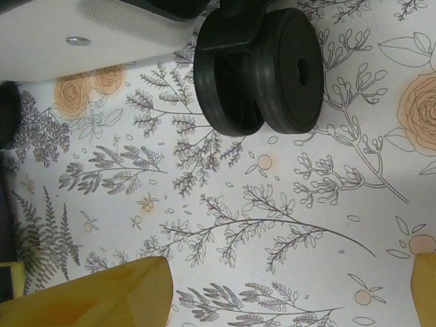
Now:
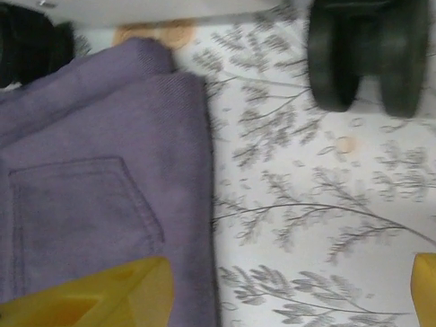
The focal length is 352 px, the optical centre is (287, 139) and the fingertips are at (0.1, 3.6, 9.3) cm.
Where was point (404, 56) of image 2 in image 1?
[274, 83]
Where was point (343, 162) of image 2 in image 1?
[266, 177]
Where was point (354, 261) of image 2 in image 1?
[289, 267]
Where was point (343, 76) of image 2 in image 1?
[240, 104]
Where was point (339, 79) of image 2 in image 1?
[234, 108]
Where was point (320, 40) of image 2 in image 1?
[205, 79]
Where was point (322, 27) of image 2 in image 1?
[205, 67]
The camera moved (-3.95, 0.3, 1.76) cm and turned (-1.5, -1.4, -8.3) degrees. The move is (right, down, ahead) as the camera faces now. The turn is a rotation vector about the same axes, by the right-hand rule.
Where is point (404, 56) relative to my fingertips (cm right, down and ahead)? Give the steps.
In image 1: (274, 83)
Lens distortion: small
Without the rotation = (274, 83) rotated by (1.5, 1.4, 8.3) degrees = (291, 73)
Parallax in x = 291 − 404 = -113 px
Pixels from centre = 291 − 287 = 4 px
Depth = (focal length × move right − pixels from centre × move ahead) ÷ parallax = (352 × (-3.95) − 4 × 1.76) ÷ (-113) = (-1390.4 − 7.04) ÷ (-113) = -1397.44 ÷ (-113) = 12.4 cm
Right of the camera = (x − centre x) × depth ÷ focal length = (404 − 287) × 12.4 ÷ 352 = 4.1 cm
Down from the camera = (y − centre y) × depth ÷ focal length = (56 − 139) × 12.4 ÷ 352 = -2.9 cm
From the fingertips = (right, down, depth) − fingertips = (4.1, -2.9, 12.4) − (0.1, 3.6, 9.3) = (4.0, -6.5, 3.1) cm
Between the fingers? no
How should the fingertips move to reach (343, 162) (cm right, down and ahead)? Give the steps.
In image 1: (266, 177)
Lens distortion: small
Without the rotation = (266, 177) rotated by (1.5, 1.4, 8.3) degrees = (270, 165)
Parallax in x = 270 − 343 = -73 px
Pixels from centre = 270 − 287 = -17 px
Depth = (focal length × move right − pixels from centre × move ahead) ÷ parallax = (352 × (-3.95) − (-17) × 1.76) ÷ (-73) = (-1390.4 − (-29.92)) ÷ (-73) = -1360.48 ÷ (-73) = 18.6 cm
Right of the camera = (x − centre x) × depth ÷ focal length = (343 − 287) × 18.6 ÷ 352 = 3.0 cm
Down from the camera = (y − centre y) × depth ÷ focal length = (162 − 139) × 18.6 ÷ 352 = 1.2 cm
From the fingertips = (right, down, depth) − fingertips = (3.0, 1.2, 18.6) − (0.1, 3.6, 9.3) = (2.9, -2.4, 9.3) cm
Between the fingers? no
